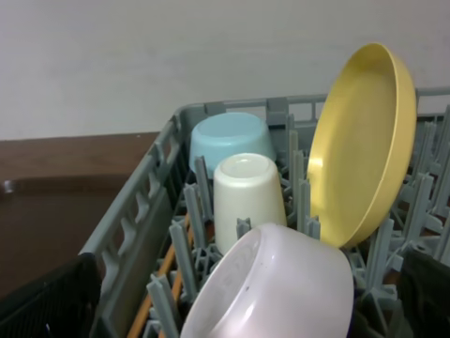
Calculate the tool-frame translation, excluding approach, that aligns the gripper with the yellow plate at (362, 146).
0.112 meters right; 0.032 meters down
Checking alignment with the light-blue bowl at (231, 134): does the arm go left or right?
left
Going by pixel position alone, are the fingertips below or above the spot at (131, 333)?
above
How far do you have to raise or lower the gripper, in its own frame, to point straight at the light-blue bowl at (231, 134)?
0.045 meters down
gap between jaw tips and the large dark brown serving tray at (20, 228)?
0.426 meters
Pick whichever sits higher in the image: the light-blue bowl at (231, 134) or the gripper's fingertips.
the light-blue bowl at (231, 134)
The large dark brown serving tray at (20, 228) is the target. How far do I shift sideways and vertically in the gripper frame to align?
0.297 meters left; 0.168 meters down
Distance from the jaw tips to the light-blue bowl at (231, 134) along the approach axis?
0.275 meters
